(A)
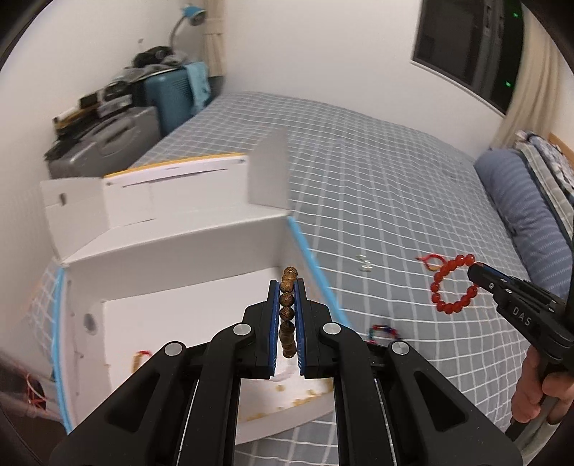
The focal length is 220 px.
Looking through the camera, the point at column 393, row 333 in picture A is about 0.307 m away.
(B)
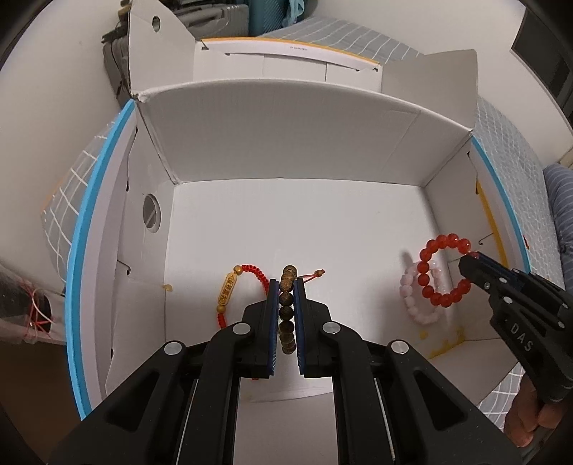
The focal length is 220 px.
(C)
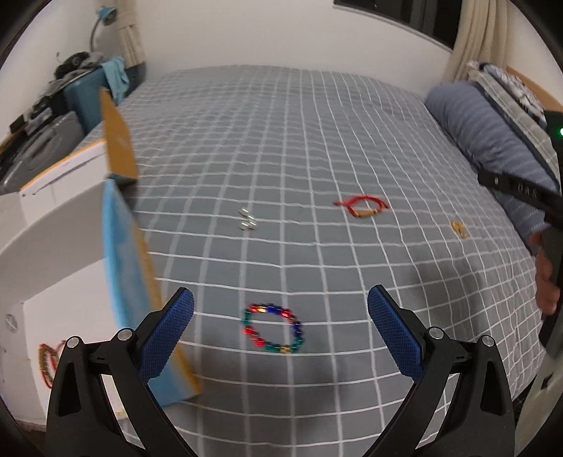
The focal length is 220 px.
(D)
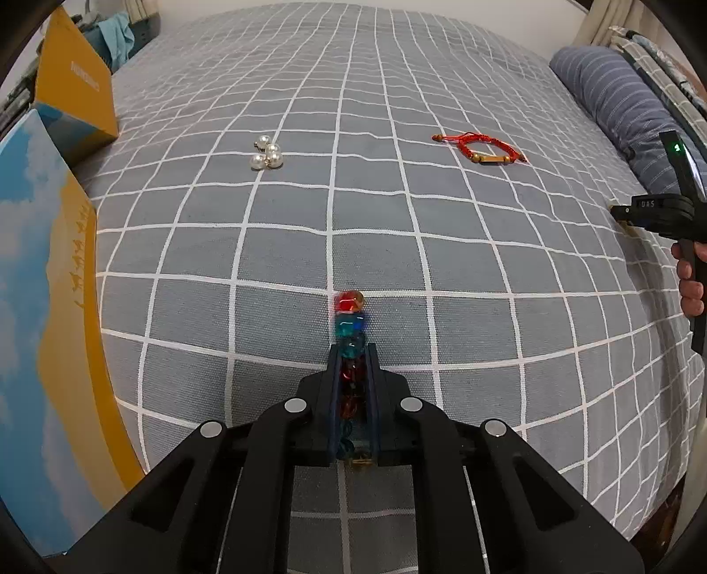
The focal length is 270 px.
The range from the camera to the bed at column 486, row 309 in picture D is 0.131 m.
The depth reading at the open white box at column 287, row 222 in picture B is 0.217 m.
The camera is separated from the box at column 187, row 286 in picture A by 0.322 m.
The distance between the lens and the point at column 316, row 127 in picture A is 0.843 m.
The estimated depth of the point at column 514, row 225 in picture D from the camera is 0.163 m.
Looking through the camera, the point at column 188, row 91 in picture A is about 0.764 m away.
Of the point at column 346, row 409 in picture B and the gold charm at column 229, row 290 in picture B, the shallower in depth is the point at column 346, row 409 in picture B.
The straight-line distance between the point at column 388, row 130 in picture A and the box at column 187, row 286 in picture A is 1.068 m.
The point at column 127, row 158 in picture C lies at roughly 0.291 m from the camera.
